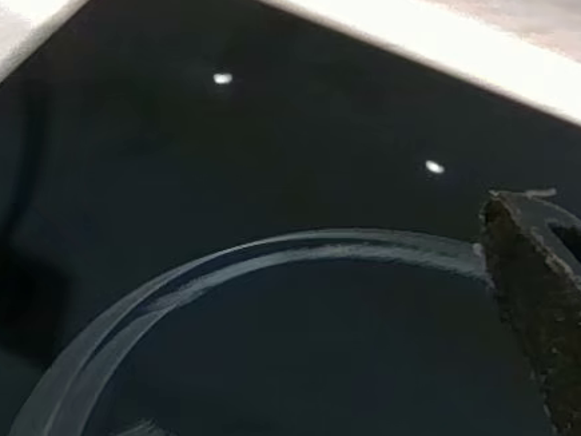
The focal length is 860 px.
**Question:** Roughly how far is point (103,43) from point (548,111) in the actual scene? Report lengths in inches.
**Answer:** approximately 5.7 inches

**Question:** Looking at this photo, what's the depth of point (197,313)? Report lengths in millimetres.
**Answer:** approximately 200 millimetres

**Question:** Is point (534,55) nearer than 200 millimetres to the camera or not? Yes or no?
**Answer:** no

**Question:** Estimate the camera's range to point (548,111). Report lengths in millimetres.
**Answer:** approximately 301 millimetres

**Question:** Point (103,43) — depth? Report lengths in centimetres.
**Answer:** approximately 26.5 centimetres

